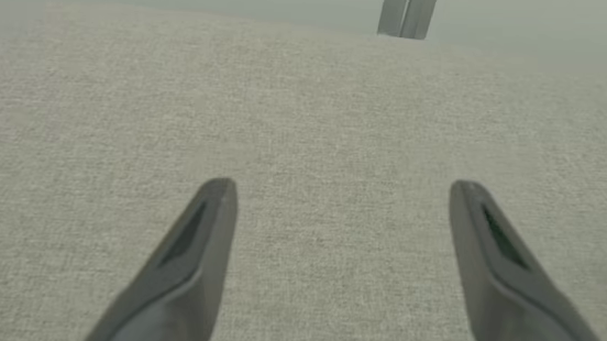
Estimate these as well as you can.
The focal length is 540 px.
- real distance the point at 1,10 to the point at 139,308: 16.9 inches
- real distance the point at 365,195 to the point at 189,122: 4.4 inches
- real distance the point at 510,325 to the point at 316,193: 8.0 inches
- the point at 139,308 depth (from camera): 2.9 inches
